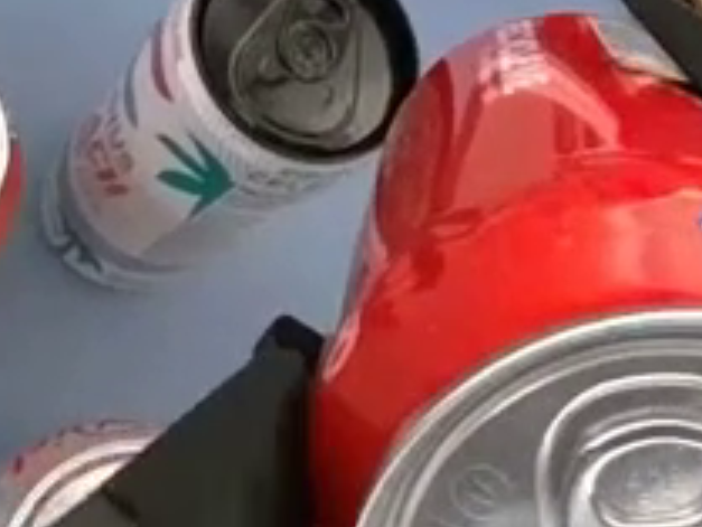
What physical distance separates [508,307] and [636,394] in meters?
0.01

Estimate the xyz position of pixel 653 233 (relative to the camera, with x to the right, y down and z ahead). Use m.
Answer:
(0.025, -0.002, 0.086)

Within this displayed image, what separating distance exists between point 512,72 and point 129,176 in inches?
6.80

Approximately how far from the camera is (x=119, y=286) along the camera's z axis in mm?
374

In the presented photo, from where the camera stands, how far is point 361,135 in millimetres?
252

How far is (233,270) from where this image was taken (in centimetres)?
39.7

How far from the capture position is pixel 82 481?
0.24 metres

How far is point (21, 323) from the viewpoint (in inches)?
14.33

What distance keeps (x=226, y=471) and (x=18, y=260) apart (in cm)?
30.3

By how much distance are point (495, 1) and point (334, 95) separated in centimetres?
24.5

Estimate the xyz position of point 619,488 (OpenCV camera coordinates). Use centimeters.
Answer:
(2.2, 1.9, 8.8)

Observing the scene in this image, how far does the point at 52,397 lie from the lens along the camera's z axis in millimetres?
363

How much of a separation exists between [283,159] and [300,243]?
0.17 m

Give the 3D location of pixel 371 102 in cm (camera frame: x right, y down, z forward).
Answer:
(0.6, -3.7, 25.5)

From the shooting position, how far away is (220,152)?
0.25 m

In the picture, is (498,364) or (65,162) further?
(65,162)

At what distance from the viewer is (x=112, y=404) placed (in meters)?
0.37

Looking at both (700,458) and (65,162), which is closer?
(700,458)

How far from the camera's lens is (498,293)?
0.09m
